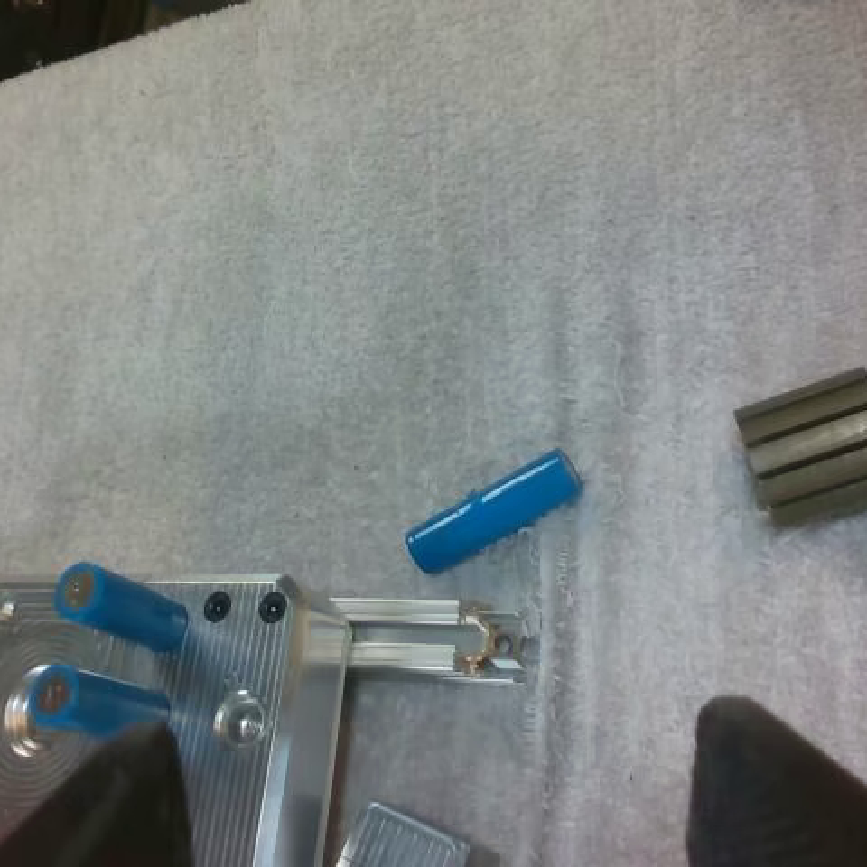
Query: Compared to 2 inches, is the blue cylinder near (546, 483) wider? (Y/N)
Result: N
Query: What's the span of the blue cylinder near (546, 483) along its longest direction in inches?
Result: 2.6
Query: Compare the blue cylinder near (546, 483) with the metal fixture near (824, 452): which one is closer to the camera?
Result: metal fixture
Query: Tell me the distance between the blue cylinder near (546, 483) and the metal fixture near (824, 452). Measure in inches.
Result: 3.6
